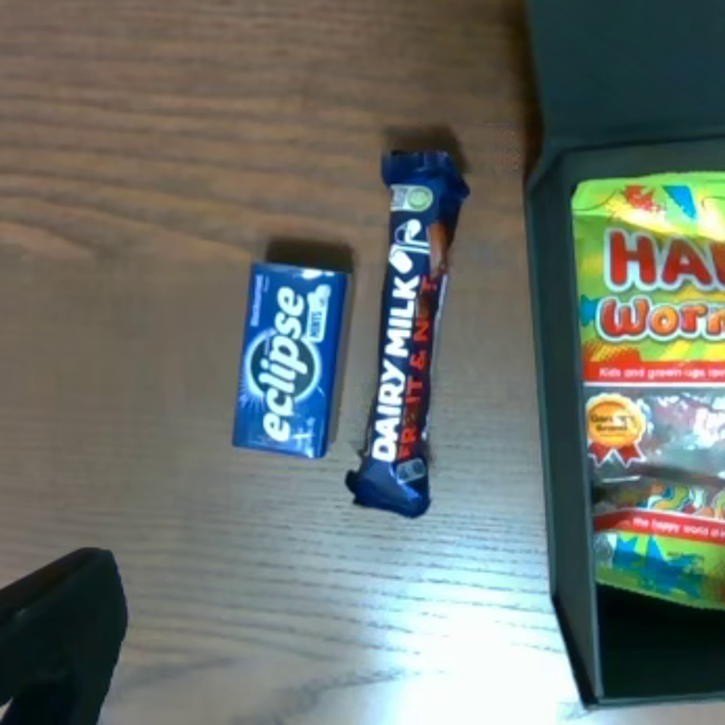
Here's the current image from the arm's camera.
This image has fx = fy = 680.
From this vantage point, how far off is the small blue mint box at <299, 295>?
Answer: around 27.0 centimetres
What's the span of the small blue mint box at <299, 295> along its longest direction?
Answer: around 7.5 centimetres
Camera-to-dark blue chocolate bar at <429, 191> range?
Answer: around 26.2 centimetres
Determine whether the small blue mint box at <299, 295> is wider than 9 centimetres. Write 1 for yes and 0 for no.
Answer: 0
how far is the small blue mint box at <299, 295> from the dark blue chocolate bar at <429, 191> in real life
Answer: around 6.5 centimetres
